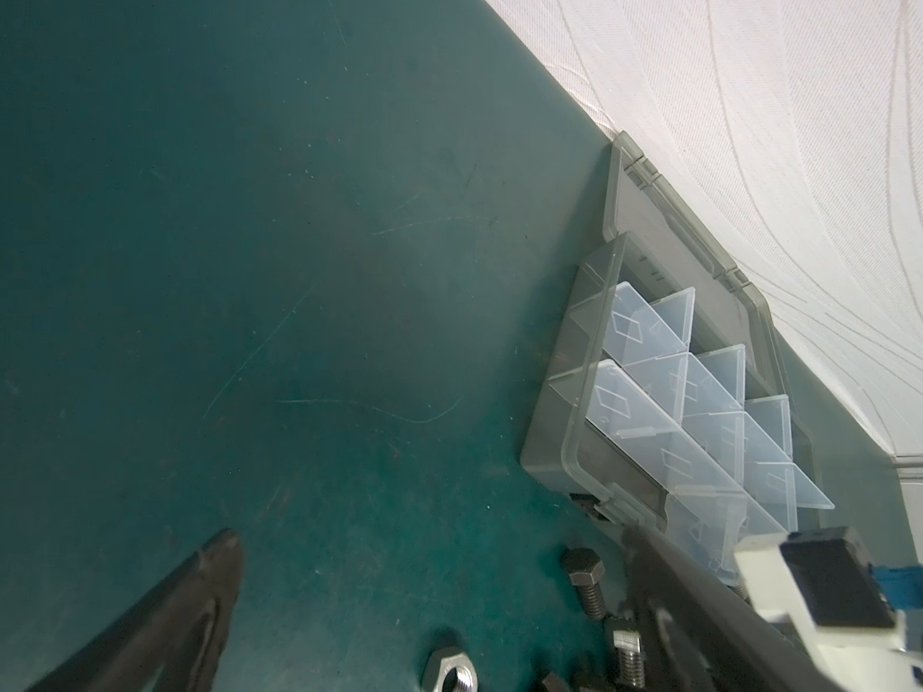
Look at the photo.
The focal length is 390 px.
Need to align with the silver nut located at (x=447, y=661): what's my horizontal and vertical correction?
right 1 cm; down 12 cm
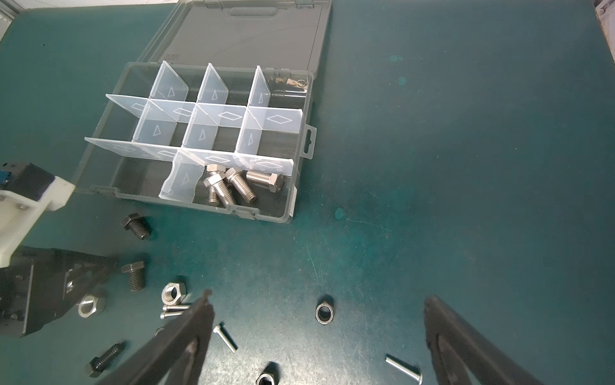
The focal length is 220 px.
Need to align with the thin silver screw located at (x=218, y=330): what's my horizontal and vertical correction?
left 12 cm; down 18 cm
